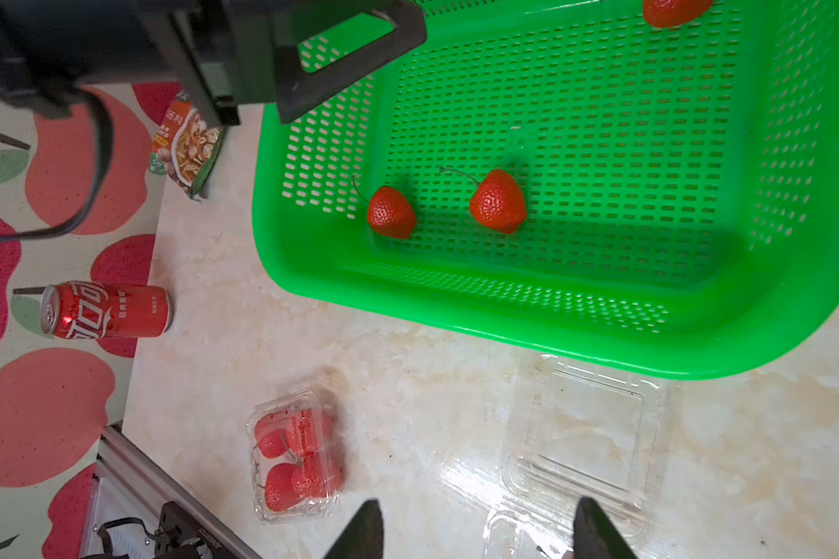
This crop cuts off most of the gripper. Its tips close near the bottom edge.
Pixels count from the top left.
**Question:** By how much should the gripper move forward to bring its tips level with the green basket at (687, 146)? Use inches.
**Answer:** 8.5in.

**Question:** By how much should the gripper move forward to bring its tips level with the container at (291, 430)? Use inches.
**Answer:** 8.9in.

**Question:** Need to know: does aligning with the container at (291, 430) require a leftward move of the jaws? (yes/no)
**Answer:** Yes.

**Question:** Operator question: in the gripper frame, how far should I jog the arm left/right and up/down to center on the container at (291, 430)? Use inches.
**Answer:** 6.7in to the left, 7.3in down.

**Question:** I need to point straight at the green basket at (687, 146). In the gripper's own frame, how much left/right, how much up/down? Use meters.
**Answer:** 0.139m to the right, 0.051m up.

